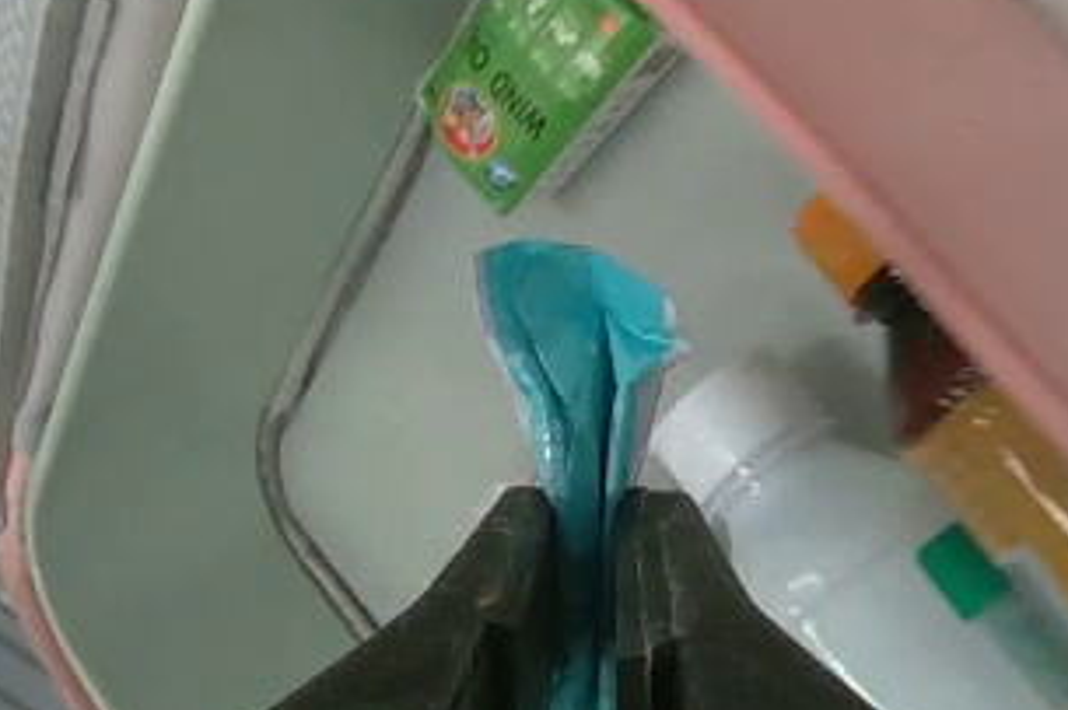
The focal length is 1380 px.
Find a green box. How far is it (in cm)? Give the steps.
Pixel: (558, 50)
Endpoints: (470, 16), (605, 138)
Apparent size = sqrt((605 - 470)^2 + (138 - 16)^2) = 182 px
True size: about 3.4 cm
Depth = focal length * true size / apparent size = 1380 * 3.4 / 182 = 25.8 cm
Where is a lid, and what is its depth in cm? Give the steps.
Pixel: (754, 407)
Endpoints: (667, 467), (794, 381)
Apparent size = sqrt((794 - 667)^2 + (467 - 381)^2) = 153 px
True size: about 2.7 cm
Depth = focal length * true size / apparent size = 1380 * 2.7 / 153 = 24.4 cm
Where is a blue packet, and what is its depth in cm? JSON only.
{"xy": [583, 330], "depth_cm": 14.5}
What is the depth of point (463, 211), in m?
0.311
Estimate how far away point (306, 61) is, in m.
0.263
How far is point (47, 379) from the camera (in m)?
0.300
